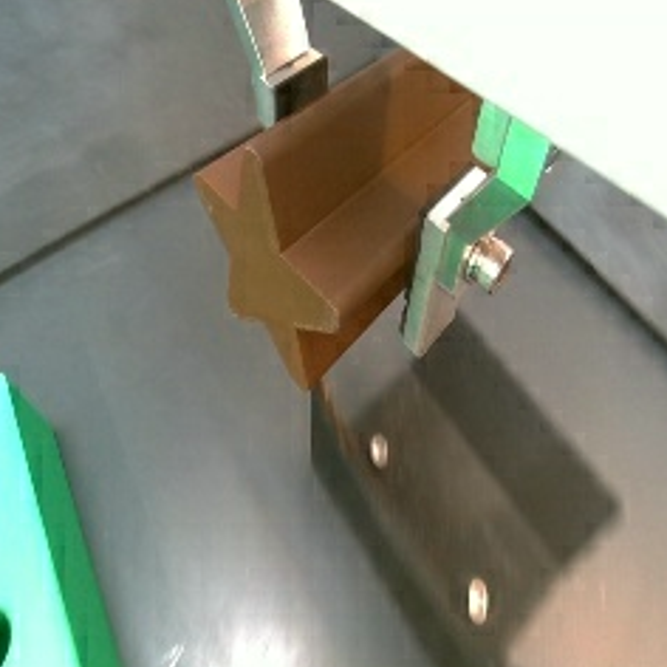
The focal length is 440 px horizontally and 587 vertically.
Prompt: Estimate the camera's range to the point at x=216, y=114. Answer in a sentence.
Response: The point at x=216, y=114 is at a depth of 35.4 centimetres.

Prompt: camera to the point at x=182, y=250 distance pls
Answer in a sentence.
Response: Seen from the camera, the point at x=182, y=250 lies at a depth of 32.3 centimetres.

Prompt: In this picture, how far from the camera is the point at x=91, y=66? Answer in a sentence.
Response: In this image, the depth of the point at x=91, y=66 is roughly 31.1 centimetres.

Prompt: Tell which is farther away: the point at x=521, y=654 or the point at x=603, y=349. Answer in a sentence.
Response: Ranking the point at x=521, y=654 and the point at x=603, y=349 by depth, the farther comes out as the point at x=603, y=349.

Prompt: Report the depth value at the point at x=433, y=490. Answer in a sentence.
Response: From the viewpoint of this photo, the point at x=433, y=490 is 24.6 centimetres away.

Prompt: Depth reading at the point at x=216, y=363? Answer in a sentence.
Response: The camera sees the point at x=216, y=363 at a depth of 28.3 centimetres.

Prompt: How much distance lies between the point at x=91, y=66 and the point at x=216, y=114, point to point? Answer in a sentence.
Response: A string stretched from the point at x=91, y=66 to the point at x=216, y=114 would measure 8.9 centimetres.

